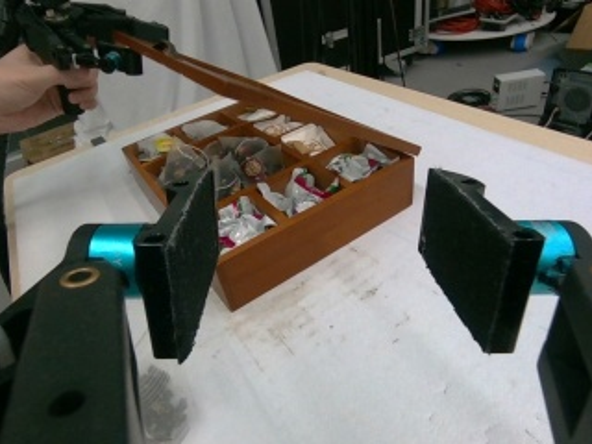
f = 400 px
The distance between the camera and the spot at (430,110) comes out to 545 mm.
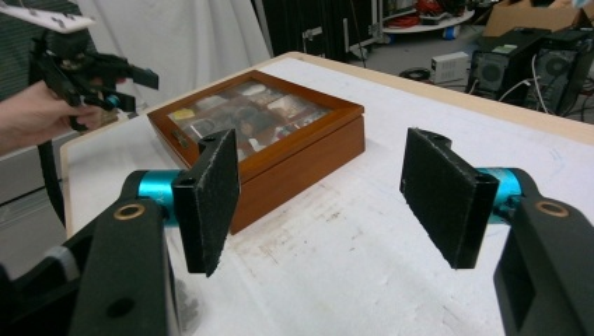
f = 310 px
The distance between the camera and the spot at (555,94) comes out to 1395 mm.
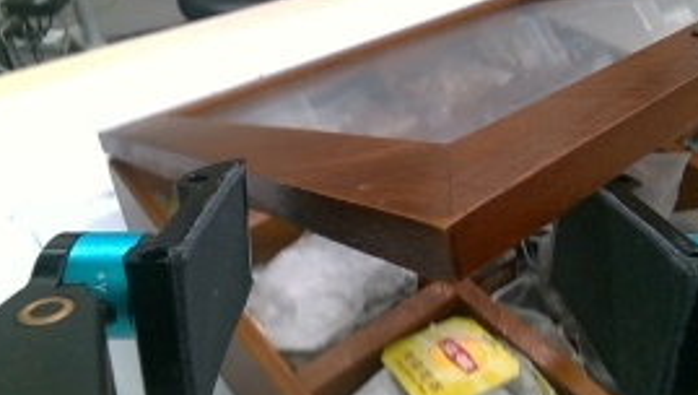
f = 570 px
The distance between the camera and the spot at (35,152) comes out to 316 mm.
